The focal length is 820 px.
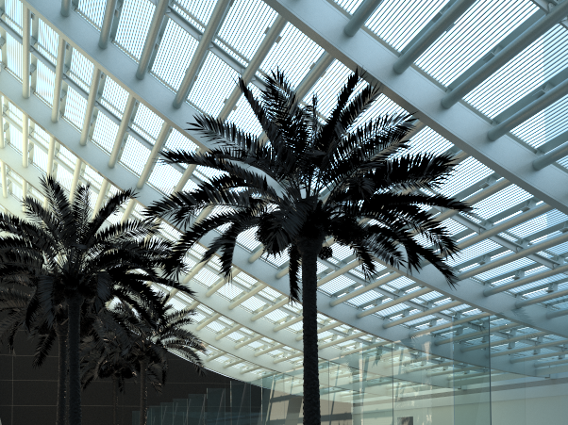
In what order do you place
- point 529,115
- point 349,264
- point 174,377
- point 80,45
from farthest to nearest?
1. point 174,377
2. point 349,264
3. point 80,45
4. point 529,115

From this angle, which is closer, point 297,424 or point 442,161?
point 442,161

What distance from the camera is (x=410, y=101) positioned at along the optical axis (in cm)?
1388

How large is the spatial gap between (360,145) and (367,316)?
14173mm

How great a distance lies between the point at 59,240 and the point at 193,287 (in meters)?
13.9

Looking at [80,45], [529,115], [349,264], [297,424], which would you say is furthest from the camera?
[349,264]

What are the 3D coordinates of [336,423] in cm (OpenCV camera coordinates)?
(95, 381, 1466)

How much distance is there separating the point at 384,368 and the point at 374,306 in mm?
12108

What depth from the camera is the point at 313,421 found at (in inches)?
491

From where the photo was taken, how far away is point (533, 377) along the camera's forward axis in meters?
9.04

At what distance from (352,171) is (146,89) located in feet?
25.5

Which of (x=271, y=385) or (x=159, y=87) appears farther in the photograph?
(x=159, y=87)

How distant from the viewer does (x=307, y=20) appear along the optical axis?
13.7 m

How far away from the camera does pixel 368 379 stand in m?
12.4

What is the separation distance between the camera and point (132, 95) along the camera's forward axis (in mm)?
19207

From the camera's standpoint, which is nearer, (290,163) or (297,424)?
(290,163)

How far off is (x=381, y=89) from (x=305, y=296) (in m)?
3.56

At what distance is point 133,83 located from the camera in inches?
750

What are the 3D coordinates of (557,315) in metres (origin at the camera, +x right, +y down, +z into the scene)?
(2.96, 1.08, 8.79)

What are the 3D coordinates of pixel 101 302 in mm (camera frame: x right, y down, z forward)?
(-3511, 1731, 15997)

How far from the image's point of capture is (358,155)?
1259 centimetres

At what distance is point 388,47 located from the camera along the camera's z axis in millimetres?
14152

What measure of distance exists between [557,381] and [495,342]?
1.33 m
